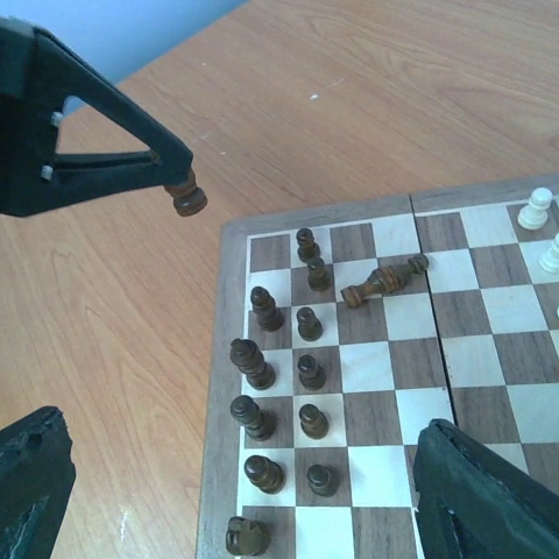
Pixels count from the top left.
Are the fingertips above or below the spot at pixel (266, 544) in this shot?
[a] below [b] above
b

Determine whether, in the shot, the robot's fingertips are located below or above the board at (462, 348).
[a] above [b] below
b

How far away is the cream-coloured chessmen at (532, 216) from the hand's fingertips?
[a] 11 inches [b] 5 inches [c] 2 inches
a

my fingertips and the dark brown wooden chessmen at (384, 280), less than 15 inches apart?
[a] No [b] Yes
b

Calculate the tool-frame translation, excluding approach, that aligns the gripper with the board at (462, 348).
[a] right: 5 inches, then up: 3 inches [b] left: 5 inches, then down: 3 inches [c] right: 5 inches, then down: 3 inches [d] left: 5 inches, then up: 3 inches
c

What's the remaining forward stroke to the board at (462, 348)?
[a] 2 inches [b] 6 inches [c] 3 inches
b

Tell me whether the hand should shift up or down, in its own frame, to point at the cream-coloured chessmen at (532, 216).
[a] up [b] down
b

